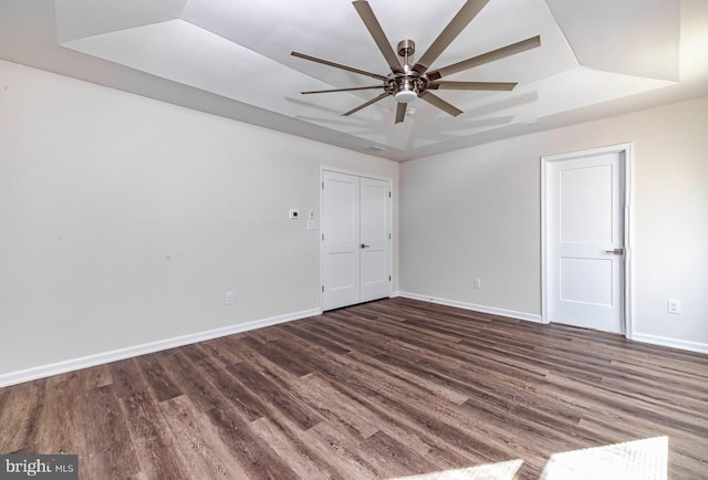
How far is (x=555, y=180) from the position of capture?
3846 millimetres

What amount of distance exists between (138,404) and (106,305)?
45.5 inches

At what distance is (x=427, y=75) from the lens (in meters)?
2.17

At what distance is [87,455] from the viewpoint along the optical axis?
62.8 inches

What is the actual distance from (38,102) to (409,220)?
4678 mm

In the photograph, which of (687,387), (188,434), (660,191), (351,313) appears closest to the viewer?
(188,434)

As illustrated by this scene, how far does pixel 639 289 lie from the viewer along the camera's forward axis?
324 cm

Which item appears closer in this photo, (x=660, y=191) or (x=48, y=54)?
(x=48, y=54)

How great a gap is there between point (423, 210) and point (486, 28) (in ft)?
9.88

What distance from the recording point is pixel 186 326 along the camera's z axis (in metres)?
3.20

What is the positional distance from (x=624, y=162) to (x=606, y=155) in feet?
0.63

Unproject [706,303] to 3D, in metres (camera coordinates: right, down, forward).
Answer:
(3.40, 0.61, 2.90)

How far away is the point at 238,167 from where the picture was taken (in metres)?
3.58

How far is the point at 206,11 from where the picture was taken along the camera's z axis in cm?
221

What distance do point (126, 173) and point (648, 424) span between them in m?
4.44

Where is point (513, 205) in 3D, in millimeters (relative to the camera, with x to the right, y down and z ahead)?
(2190, -477, 4121)

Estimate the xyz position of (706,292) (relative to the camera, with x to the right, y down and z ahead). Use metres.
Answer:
(3.40, 0.51, 2.91)

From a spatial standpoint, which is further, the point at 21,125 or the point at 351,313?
the point at 351,313

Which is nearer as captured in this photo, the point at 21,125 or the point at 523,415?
the point at 523,415

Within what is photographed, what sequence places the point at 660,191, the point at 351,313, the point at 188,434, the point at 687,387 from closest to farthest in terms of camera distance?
the point at 188,434, the point at 687,387, the point at 660,191, the point at 351,313

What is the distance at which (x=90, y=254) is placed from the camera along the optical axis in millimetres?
2682

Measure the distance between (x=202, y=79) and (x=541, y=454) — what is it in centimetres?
369

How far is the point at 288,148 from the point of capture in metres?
4.02
